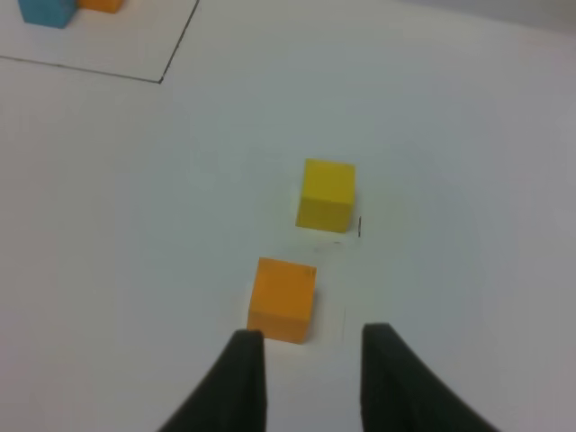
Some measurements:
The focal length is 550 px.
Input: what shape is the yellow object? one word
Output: Cube
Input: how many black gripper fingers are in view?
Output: Two black gripper fingers are in view.
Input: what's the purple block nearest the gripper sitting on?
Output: The block nearest the gripper is orange, not purple, and it's sitting on a pale surface.
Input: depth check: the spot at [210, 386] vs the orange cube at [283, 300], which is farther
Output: the orange cube at [283, 300]
